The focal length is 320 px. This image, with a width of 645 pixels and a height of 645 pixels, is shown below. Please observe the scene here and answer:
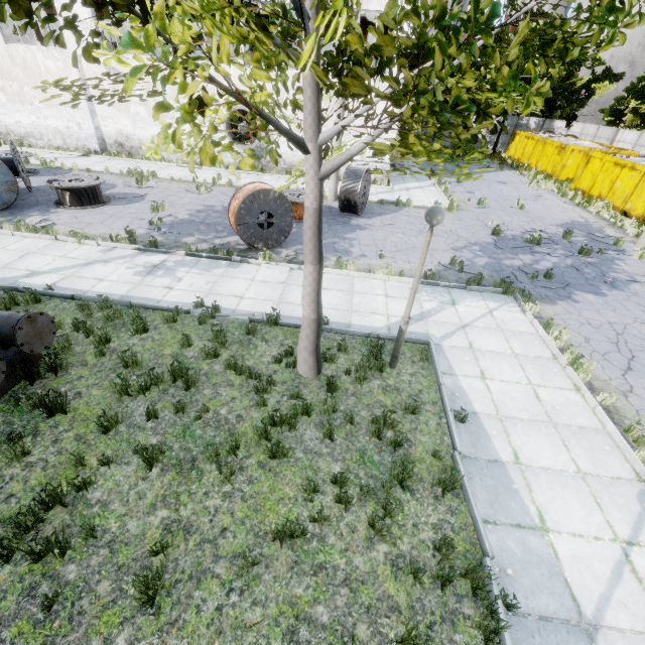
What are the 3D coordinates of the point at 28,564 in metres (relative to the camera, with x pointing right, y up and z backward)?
(-3.42, -2.82, -3.75)

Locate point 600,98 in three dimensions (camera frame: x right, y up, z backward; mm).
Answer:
(68337, 55190, -79375)

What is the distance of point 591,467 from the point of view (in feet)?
18.0

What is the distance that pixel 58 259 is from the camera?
32.1 feet

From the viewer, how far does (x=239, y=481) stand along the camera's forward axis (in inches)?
190

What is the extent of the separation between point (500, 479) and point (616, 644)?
6.41ft

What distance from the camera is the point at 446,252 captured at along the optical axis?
494 inches

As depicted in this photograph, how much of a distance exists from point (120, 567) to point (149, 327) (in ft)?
16.2

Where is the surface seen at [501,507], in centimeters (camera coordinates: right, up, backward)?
(267, -276, -481)

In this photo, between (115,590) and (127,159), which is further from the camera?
(127,159)

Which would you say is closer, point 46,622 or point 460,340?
point 46,622

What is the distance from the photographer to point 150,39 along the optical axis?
8.36 feet

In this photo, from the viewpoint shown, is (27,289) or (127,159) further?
(127,159)

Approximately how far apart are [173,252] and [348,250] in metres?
6.00

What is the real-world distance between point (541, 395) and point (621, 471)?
1686 mm

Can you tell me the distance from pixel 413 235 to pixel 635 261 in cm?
888

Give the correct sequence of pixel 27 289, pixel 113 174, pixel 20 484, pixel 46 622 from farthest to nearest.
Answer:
pixel 113 174 → pixel 27 289 → pixel 20 484 → pixel 46 622

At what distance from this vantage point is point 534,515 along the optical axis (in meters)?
4.75

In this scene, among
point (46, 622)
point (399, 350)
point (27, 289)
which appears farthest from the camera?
point (27, 289)

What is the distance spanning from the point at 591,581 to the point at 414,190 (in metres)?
19.8

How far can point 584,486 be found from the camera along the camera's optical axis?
17.0ft

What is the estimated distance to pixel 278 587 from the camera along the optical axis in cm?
386

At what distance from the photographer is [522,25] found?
8.71ft
